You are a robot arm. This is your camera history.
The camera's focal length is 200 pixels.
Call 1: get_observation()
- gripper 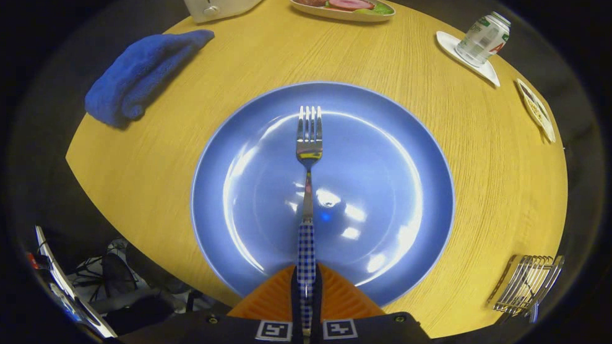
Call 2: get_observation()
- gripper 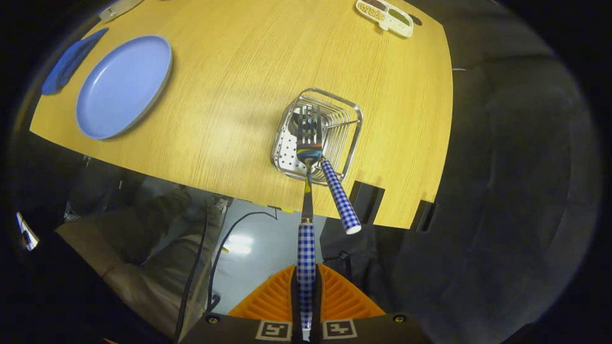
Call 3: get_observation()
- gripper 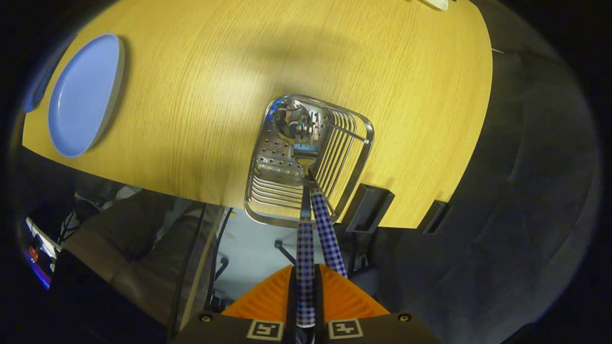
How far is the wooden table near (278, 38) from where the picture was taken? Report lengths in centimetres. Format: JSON {"answer_cm": 17.5}
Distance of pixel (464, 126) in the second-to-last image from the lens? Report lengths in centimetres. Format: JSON {"answer_cm": 53.1}
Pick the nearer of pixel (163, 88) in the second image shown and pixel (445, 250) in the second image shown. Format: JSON {"answer": "pixel (163, 88) in the second image shown"}
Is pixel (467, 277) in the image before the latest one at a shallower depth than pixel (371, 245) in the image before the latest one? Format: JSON {"answer": true}
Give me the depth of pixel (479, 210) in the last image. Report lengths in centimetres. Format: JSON {"answer_cm": 47.6}
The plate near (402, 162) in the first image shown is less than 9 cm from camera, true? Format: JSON {"answer": false}
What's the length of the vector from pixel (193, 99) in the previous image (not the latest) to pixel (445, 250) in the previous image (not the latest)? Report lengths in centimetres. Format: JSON {"answer_cm": 89.0}
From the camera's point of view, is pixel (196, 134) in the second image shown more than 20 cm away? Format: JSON {"answer": true}
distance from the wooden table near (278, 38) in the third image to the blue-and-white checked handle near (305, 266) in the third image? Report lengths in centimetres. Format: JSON {"answer_cm": 25.0}
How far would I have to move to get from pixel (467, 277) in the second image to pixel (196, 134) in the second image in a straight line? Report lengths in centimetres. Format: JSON {"answer_cm": 91.6}
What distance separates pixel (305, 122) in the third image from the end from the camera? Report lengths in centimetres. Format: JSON {"answer_cm": 16.6}
